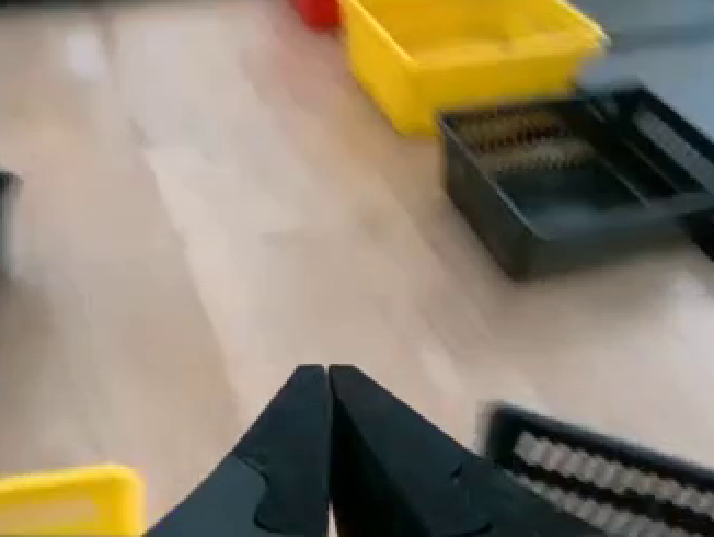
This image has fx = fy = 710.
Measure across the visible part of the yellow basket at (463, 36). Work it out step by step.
True size ≈ 16.5 cm
Edge pixels: (352, 63), (594, 22)
Apparent size = √((594 - 352)² + (63 - 22)²) = 245 px
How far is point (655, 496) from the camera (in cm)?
26.8
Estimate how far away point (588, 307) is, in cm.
38.4
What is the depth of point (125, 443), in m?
0.312
